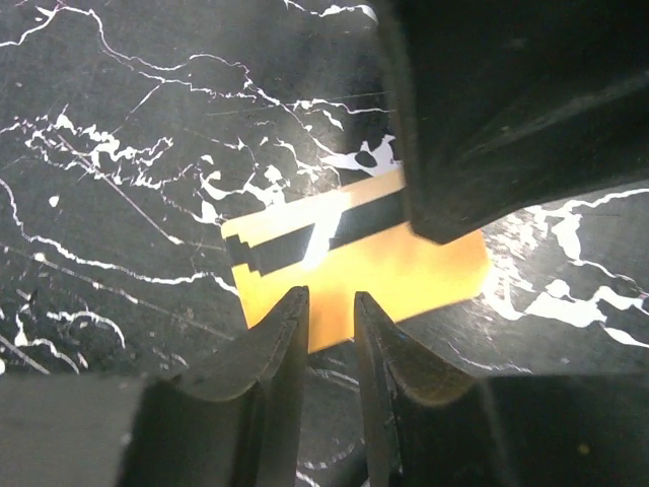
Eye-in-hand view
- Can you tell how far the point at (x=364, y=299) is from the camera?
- About 13 cm.
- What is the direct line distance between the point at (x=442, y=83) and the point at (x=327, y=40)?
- About 14 cm.
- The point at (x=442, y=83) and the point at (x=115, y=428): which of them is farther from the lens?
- The point at (x=442, y=83).
